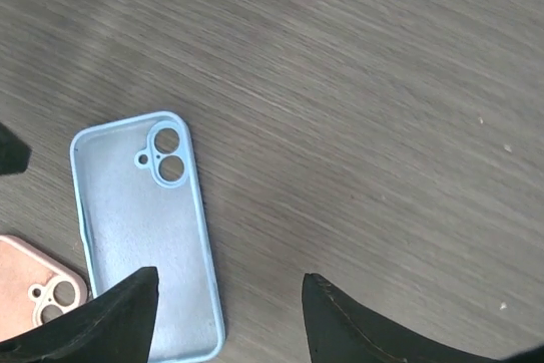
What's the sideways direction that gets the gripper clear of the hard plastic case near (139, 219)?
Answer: Right.
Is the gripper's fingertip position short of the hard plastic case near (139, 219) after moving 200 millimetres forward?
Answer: No.
